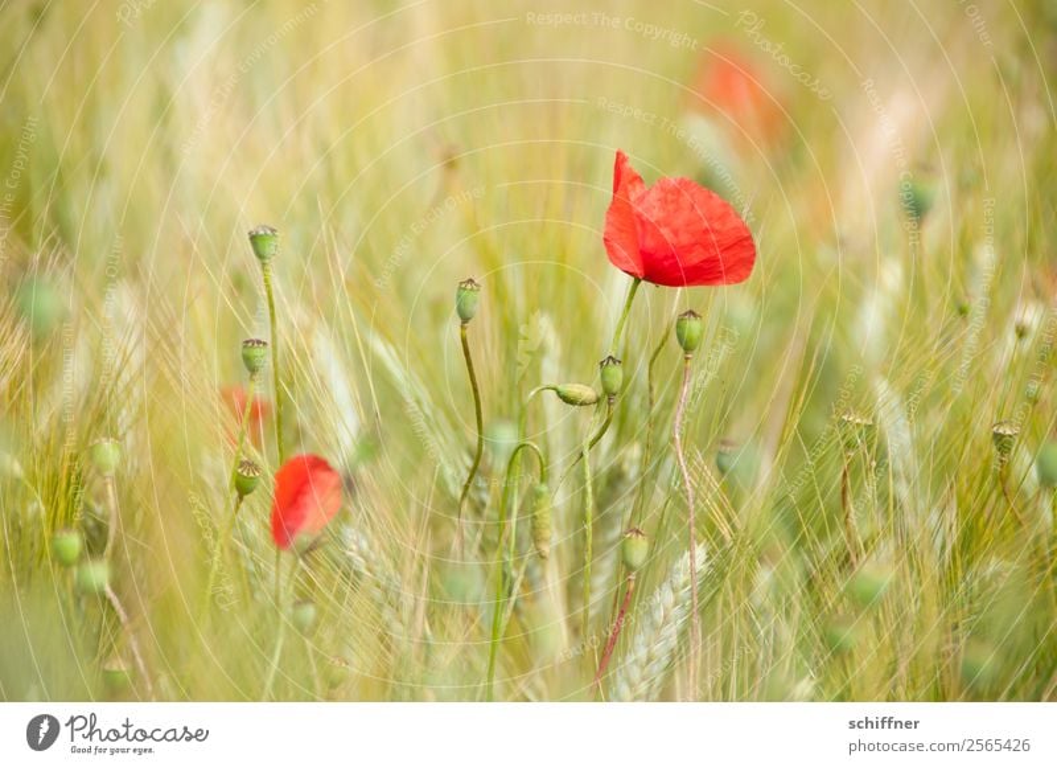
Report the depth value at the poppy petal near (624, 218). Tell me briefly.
Somewhere near 675 mm.

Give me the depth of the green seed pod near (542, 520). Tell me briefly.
I'd estimate 694 mm.

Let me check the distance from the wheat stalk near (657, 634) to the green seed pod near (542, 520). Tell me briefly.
Roughly 61 mm.

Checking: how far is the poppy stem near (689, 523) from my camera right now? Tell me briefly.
About 700 mm.

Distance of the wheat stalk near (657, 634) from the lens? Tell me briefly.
Looks like 702 mm.

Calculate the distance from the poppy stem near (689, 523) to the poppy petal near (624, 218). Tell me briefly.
roughly 116 mm

